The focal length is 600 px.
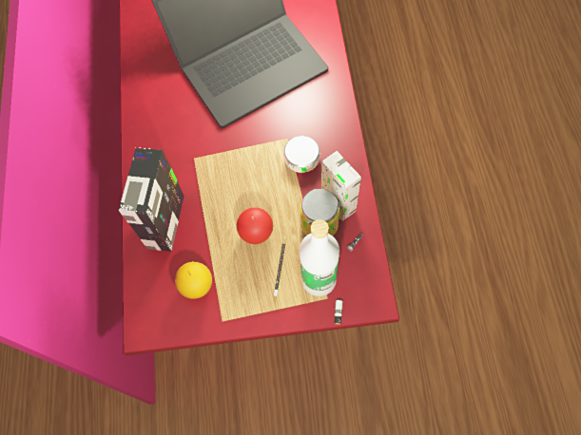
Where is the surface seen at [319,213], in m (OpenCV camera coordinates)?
(0.062, -0.009, 1.261)

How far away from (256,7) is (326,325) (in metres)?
0.836

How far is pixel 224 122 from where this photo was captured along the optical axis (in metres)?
1.476

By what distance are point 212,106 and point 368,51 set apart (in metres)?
1.200

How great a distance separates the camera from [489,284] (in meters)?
2.085

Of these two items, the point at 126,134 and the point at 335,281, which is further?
the point at 126,134

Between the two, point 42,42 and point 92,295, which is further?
point 92,295

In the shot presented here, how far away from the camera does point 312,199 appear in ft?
4.179

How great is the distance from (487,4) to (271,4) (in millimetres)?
1383

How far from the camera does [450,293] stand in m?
2.077

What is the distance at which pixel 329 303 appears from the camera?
129.7 centimetres

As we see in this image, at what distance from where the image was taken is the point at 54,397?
198.6cm

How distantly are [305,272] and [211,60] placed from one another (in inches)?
26.66

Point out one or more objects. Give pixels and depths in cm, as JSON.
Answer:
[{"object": "can", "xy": [301, 154], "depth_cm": 140.2}, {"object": "box", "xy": [152, 199], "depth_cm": 118.2}, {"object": "bottle", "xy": [319, 259], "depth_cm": 111.3}]

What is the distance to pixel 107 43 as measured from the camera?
76.72 inches

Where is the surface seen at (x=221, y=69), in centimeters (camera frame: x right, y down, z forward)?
(-18.0, -38.2, 153.9)

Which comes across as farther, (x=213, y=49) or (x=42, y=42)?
(x=213, y=49)

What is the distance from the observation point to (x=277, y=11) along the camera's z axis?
158.3 cm
